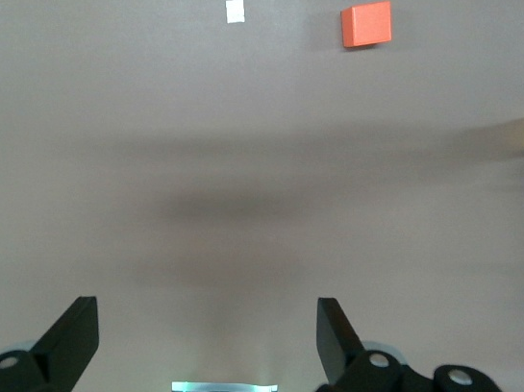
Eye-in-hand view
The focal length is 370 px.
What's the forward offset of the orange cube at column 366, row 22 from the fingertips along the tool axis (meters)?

roughly 0.331m

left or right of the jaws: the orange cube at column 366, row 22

right

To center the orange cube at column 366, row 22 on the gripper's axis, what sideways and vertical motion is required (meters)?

right 0.183m / up 0.217m

